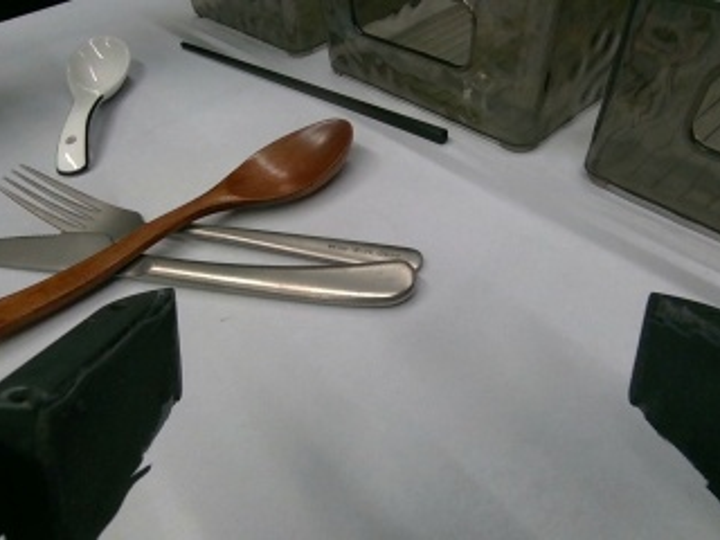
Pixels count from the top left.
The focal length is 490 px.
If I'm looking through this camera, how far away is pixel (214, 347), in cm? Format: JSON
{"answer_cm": 17.4}
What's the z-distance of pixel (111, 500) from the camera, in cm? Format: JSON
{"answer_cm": 6.6}
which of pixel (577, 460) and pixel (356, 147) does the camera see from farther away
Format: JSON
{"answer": "pixel (356, 147)"}
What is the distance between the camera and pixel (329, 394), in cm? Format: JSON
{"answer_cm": 15.7}
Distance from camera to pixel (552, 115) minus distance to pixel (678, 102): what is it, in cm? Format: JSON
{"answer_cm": 6.0}
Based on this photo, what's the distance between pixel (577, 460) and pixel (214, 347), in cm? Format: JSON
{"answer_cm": 12.1}
